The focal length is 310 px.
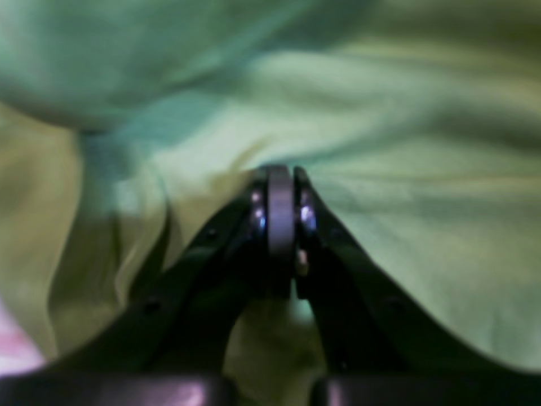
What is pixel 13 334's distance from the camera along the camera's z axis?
12.1 cm

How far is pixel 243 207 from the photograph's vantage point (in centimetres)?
9.8

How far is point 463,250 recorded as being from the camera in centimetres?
12.1

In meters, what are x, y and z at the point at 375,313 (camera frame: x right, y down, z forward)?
(0.021, 0.022, 0.061)

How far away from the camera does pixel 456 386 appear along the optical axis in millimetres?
39

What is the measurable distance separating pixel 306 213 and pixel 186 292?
4.5cm

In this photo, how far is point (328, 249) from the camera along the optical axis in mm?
81

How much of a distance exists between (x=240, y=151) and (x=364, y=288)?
7.8cm

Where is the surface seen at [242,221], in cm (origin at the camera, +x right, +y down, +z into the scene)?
(-0.9, 0.6, 9.5)

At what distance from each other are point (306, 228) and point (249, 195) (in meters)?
0.023

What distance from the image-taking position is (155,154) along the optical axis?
0.128m

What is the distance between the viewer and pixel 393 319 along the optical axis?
59mm

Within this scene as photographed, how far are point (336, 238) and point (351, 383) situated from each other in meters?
0.048

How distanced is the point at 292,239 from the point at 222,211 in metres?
0.024

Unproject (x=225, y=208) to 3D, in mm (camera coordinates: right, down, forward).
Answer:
(-14, 2, 99)

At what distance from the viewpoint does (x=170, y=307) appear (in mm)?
63

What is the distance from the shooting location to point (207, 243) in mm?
84
